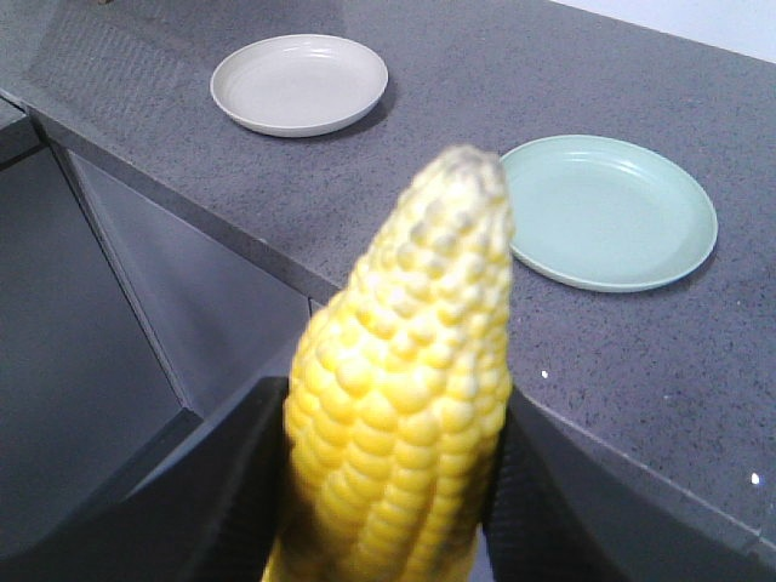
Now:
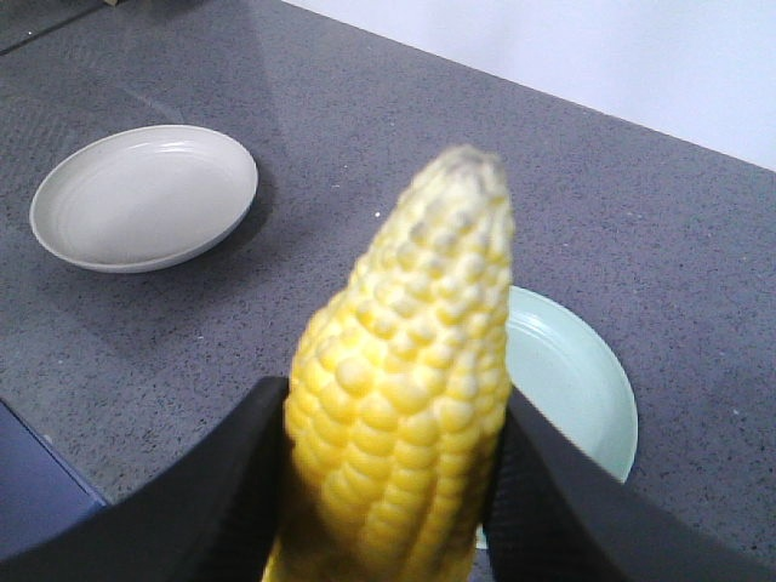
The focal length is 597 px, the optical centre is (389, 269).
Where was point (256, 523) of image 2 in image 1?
on the gripper
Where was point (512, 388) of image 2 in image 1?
on the gripper
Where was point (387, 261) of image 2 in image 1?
moved
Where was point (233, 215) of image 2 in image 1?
[369, 96]
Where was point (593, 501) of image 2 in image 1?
on the gripper
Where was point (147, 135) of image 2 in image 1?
[286, 40]
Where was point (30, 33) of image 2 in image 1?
out of view
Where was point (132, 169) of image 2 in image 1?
[276, 66]
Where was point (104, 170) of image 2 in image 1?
[255, 66]
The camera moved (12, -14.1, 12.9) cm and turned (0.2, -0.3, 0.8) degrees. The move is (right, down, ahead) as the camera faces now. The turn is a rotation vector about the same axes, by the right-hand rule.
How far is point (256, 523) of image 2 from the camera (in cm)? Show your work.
Match in image 1: it moves with the camera, so can't triangulate
Depth by eye ≈ 8.9 cm
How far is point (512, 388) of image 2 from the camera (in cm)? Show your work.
Match in image 1: it moves with the camera, so can't triangulate
Depth by eye ≈ 11.0 cm
